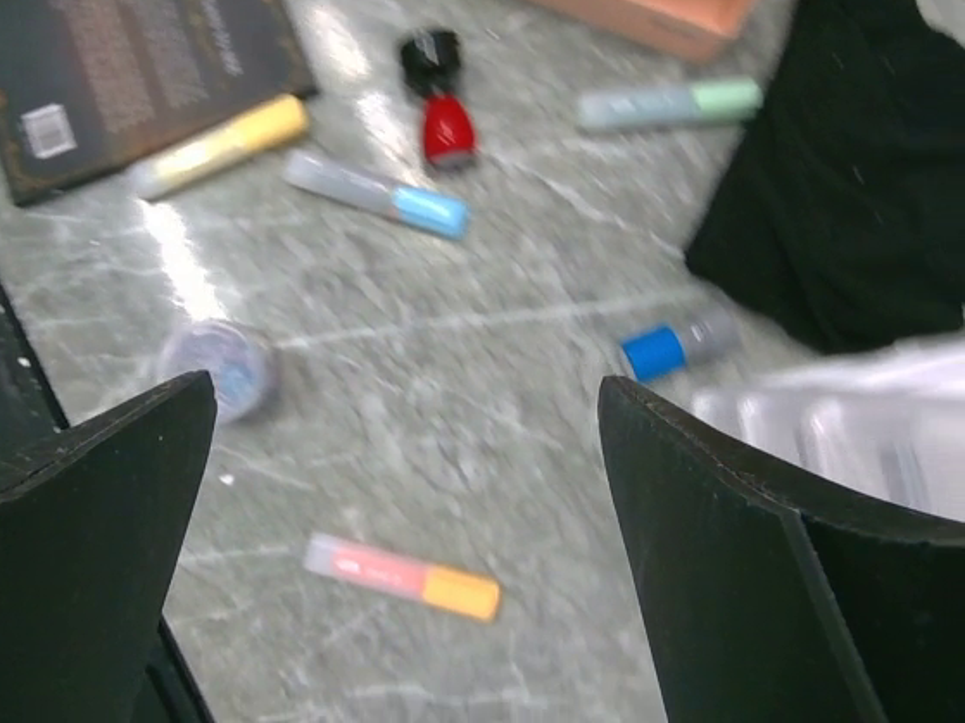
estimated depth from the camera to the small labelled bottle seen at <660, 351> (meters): 0.40
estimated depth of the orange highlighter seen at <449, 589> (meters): 0.40
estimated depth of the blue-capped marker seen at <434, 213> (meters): 0.42
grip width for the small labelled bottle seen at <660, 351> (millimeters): 27
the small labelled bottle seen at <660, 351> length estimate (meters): 0.07
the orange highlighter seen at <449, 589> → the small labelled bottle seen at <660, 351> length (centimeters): 19
